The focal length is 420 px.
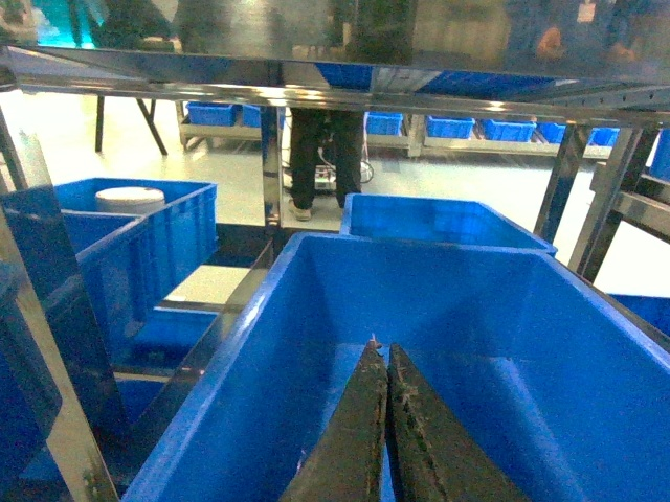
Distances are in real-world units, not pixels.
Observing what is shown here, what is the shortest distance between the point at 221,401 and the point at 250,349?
0.07m

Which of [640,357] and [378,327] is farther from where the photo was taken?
[378,327]

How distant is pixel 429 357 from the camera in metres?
0.62

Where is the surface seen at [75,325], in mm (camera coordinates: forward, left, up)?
(269, 175, -43)

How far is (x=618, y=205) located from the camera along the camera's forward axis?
0.91m

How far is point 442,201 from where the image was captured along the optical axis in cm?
102.8

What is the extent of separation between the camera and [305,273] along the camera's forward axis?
57.8 cm

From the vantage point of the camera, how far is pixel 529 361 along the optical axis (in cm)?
56.2

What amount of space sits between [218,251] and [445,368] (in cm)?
67.1

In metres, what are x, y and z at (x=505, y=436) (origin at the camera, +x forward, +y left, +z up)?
(0.477, -0.184, -0.204)

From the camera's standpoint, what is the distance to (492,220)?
2.963 feet

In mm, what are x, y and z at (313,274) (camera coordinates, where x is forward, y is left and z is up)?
(599, 44, -22)

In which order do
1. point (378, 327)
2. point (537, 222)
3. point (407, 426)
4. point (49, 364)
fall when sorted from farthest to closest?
point (537, 222)
point (378, 327)
point (49, 364)
point (407, 426)

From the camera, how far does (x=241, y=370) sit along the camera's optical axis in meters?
0.31

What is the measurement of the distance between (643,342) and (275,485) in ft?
1.17

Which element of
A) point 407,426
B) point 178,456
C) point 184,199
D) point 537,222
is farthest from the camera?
point 537,222

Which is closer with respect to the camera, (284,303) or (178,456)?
(178,456)

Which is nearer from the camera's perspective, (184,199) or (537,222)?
(184,199)

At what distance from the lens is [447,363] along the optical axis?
60.6cm

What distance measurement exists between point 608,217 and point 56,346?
103.7cm

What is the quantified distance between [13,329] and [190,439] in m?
0.13

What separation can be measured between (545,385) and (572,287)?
0.13m

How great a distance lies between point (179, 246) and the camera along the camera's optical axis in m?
0.81
